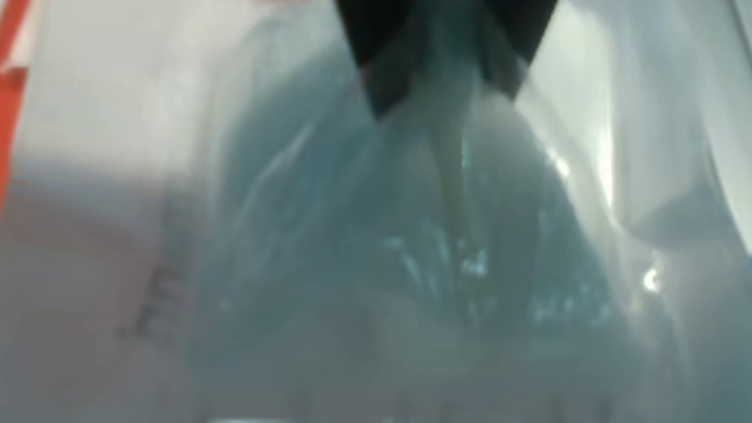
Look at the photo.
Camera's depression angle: 62 degrees
